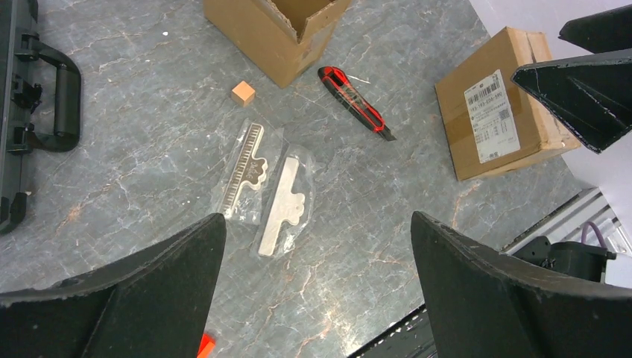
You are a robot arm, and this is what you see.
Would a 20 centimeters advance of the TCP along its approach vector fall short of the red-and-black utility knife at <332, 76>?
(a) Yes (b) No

a

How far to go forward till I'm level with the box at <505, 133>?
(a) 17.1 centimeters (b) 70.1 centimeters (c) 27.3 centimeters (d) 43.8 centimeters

c

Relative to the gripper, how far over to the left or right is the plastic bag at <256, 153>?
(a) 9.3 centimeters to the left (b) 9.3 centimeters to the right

a

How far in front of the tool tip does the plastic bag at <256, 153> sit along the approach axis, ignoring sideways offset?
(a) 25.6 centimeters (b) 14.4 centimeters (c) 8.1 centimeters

a

